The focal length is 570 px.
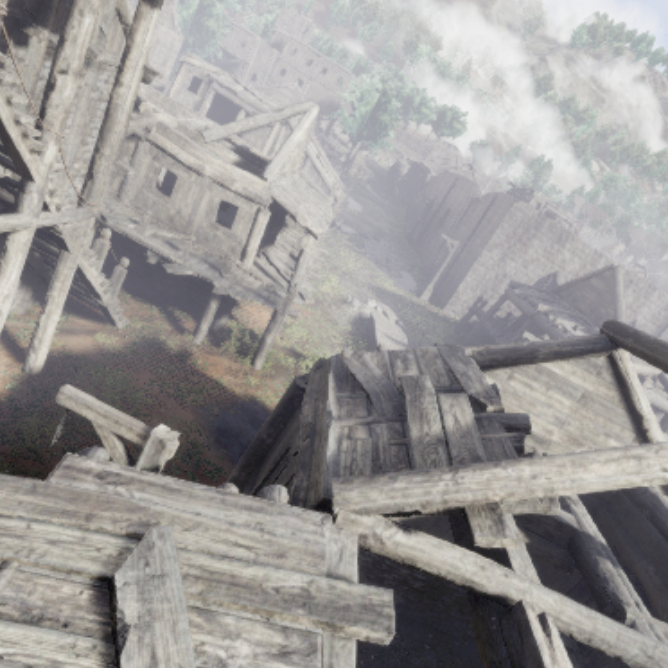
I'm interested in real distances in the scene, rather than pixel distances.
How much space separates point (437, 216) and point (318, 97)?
29.4m

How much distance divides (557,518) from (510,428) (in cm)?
196

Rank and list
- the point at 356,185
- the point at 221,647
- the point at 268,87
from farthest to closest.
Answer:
the point at 356,185 → the point at 268,87 → the point at 221,647

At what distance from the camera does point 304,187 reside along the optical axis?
2731cm

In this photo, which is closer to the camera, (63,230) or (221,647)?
(221,647)

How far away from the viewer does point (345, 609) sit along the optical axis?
4514 mm

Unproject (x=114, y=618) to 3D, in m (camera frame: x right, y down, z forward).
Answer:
(-1.53, 1.99, 3.92)

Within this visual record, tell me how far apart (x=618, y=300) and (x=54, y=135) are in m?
25.8

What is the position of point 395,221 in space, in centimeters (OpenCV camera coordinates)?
(715, -1246, 6589)

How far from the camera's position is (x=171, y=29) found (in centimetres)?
4374

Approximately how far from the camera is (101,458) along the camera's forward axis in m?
5.73

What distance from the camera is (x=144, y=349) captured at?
59.4 ft

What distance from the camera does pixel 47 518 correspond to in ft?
15.4

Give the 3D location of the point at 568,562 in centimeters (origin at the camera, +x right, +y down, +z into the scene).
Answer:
(372, 364, 872)

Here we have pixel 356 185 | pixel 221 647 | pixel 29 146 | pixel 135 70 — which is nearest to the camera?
pixel 221 647

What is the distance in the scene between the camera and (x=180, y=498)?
542 centimetres

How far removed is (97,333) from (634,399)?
14677mm

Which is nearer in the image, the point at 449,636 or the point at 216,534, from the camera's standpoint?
the point at 216,534

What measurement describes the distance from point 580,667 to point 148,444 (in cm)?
858

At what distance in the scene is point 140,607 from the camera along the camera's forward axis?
4.00 metres

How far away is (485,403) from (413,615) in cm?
749

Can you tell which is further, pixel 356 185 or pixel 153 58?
pixel 356 185

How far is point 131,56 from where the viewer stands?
12.2m
